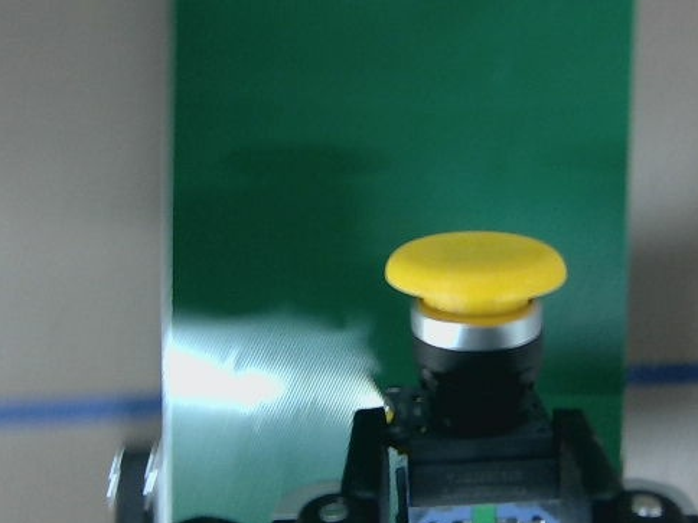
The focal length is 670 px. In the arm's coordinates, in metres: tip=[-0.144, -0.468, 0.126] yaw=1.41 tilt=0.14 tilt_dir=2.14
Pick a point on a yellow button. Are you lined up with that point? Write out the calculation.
Yellow button: at (465, 273)
Where the gripper would land: (468, 449)
Offset right in the image ≈ -0.004 m
Offset up in the image ≈ 0.045 m
Image right, in the arm's axes = (cos(yaw), sin(yaw)) = (cos(1.41), sin(1.41)) = (0.160, 0.987)
Image up, in the arm's axes = (-sin(yaw), cos(yaw)) = (-0.987, 0.160)
Move = offset right × image right + offset up × image up = -0.004 × (0.160, 0.987) + 0.045 × (-0.987, 0.160) = (-0.045, 0.003) m
New position = tip + move = (-0.144, -0.468) + (-0.045, 0.003) = (-0.189, -0.465) m
Length of the move = √((-0.045)² + 0.003²) = 0.045 m
Lined up (within 0.02 m)? 0.045 ≥ 0.02, so no
